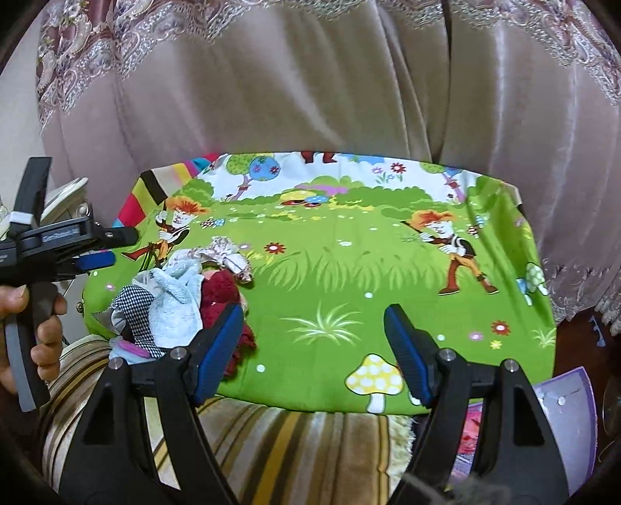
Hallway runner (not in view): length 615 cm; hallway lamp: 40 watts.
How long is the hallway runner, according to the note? The hallway runner is 615 cm long.
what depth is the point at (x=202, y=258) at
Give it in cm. 36.9 centimetres
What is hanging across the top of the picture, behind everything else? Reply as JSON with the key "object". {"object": "curtain"}
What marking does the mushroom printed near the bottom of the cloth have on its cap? Its yellow cap is covered in white spots.
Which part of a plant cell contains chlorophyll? The chloroplasts
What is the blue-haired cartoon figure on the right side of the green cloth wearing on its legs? The figure on the right has orange hair, not blue, and it wears brownish-orange trousers.
